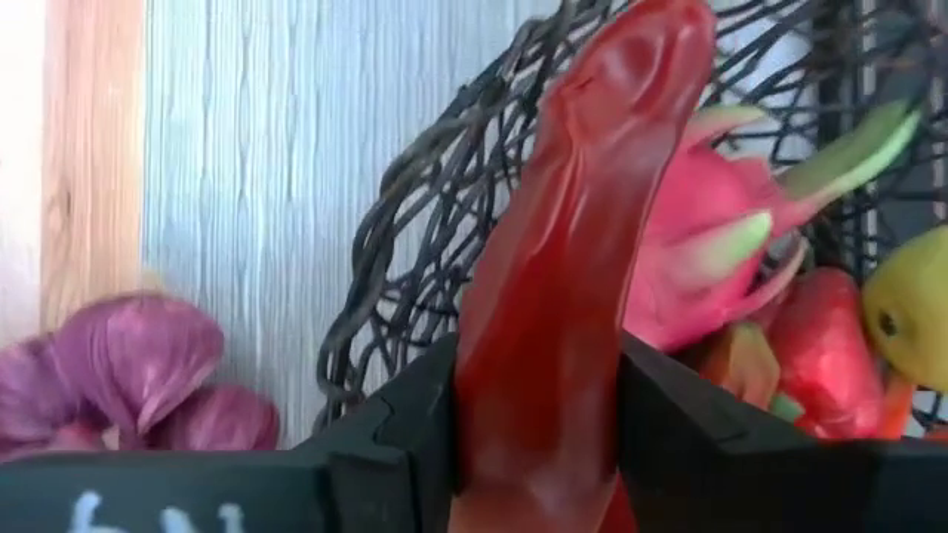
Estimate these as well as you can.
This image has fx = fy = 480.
Would a gripper moving from the long red chili pepper at x=544, y=296 to the yellow-green fruit at x=907, y=286 need to go rightward in the frame? yes
If this photo were mirrored left-to-right, would the yellow-green fruit at x=907, y=286 then appear to the right of the long red chili pepper at x=544, y=296? no
With y measured upward from the image's bottom edge, is the y of the long red chili pepper at x=544, y=296 greater than the y of the pink dragonfruit at x=726, y=208? no
After the wrist spins the camera 180 degrees about its viewing axis, where does the pink dragonfruit at x=726, y=208 appear, right or left? left
If you ran a tape measure from the lens to each object, which of the yellow-green fruit at x=907, y=286 or the long red chili pepper at x=544, y=296 would give the larger reading? the yellow-green fruit
